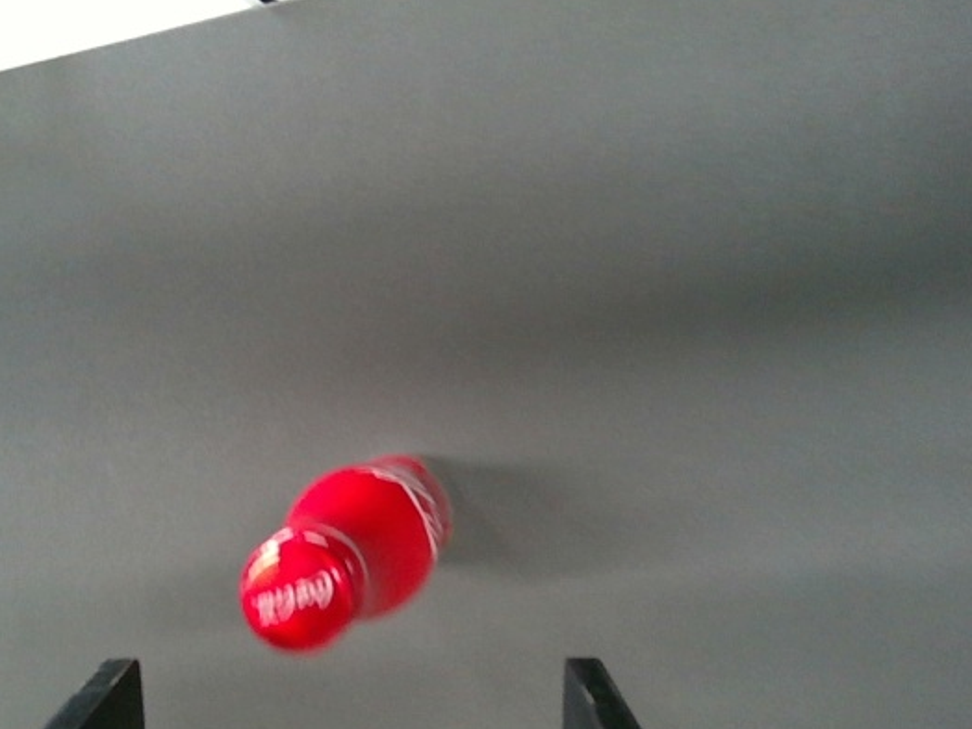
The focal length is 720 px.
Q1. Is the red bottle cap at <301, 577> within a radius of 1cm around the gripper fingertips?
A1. no

